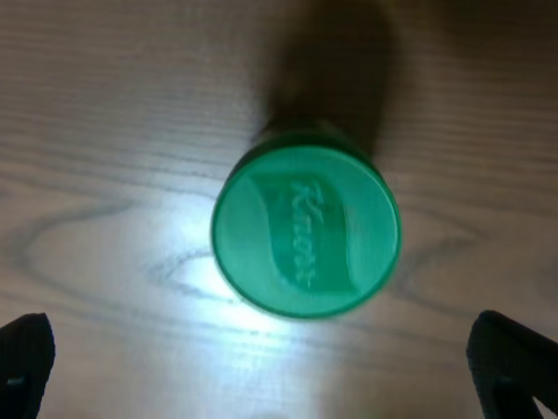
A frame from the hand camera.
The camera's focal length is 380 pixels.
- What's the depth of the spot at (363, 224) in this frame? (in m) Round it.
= 0.13
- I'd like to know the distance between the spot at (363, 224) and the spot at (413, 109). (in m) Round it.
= 0.10
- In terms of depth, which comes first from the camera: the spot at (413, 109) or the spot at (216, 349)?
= spot at (413, 109)
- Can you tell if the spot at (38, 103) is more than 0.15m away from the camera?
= yes
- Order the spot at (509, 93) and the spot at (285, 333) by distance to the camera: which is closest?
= spot at (509, 93)
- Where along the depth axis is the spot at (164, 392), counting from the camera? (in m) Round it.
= 0.26
